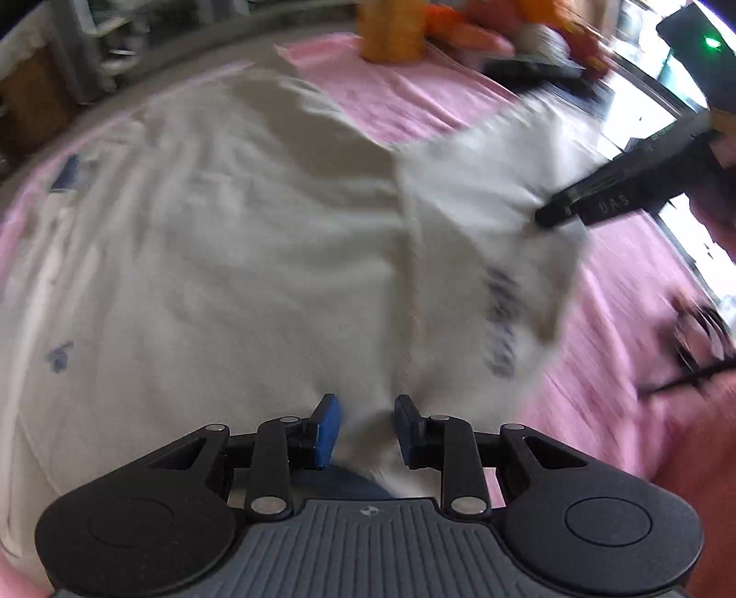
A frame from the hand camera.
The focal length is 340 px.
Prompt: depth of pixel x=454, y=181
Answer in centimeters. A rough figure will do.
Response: Approximately 23 cm

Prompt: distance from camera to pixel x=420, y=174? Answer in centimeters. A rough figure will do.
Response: Approximately 24 cm

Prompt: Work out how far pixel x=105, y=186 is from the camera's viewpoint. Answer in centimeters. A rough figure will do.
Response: Approximately 25 cm

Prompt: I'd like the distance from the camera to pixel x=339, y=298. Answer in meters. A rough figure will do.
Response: Approximately 0.19 m

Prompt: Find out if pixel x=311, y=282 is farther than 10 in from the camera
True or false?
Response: False

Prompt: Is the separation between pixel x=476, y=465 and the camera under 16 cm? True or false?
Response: True

